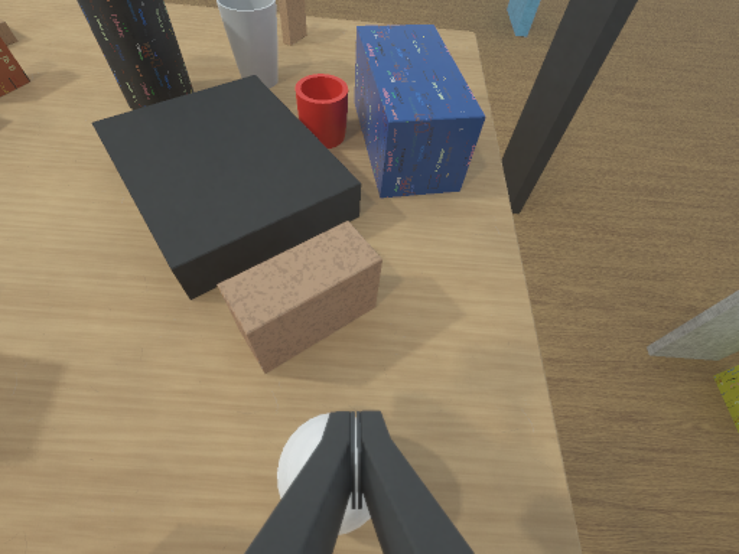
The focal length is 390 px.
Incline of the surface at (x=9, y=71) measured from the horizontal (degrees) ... 90
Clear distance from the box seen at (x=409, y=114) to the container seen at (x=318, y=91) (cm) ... 1.6
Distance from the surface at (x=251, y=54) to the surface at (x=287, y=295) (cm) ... 30.8
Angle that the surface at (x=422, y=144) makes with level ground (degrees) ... 90
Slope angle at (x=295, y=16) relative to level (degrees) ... 89
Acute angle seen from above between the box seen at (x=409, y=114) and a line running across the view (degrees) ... 80
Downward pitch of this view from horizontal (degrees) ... 56
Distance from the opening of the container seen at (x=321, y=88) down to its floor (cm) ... 4.6
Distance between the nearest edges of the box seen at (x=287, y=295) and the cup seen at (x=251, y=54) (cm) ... 25.8
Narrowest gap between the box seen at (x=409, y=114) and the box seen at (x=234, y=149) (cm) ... 2.9
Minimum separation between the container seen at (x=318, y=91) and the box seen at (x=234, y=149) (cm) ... 1.0
